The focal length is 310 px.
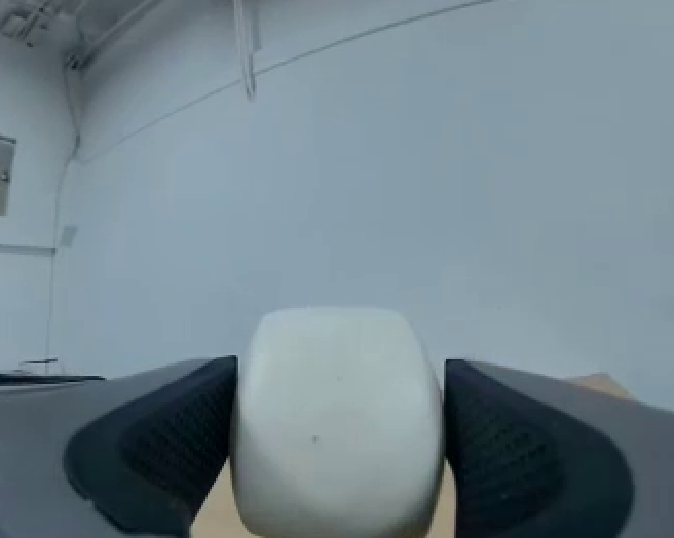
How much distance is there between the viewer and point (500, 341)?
0.87 m

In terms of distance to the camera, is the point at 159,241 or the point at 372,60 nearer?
the point at 372,60

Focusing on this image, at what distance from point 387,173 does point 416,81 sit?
0.35m

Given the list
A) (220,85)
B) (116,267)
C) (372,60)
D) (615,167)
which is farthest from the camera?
(116,267)

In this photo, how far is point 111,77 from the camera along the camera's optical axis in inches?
64.95

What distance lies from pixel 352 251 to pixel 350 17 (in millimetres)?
953

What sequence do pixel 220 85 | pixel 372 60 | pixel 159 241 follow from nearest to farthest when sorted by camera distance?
pixel 372 60 → pixel 220 85 → pixel 159 241

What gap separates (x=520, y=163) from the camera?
2.701ft

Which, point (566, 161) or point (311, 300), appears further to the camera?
point (311, 300)

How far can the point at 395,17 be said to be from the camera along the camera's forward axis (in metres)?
0.93

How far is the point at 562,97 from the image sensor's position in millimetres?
753

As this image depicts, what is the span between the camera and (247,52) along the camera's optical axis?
1168 mm

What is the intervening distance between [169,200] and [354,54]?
1077mm

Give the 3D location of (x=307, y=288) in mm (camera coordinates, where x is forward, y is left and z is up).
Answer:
(1107, 105, -70)

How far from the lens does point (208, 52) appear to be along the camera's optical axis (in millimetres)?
1288

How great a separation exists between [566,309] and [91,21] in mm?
3072

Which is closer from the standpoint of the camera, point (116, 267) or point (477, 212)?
point (477, 212)

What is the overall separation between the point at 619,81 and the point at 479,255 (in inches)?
29.75

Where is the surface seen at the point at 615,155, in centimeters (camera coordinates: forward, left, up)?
(70.5, -84.6, 31.4)

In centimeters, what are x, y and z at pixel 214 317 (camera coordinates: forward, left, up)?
(127.2, 50.9, -21.0)

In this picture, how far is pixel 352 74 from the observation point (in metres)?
1.02

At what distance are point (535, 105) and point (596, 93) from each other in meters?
0.22

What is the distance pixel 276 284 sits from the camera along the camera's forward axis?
1155 mm
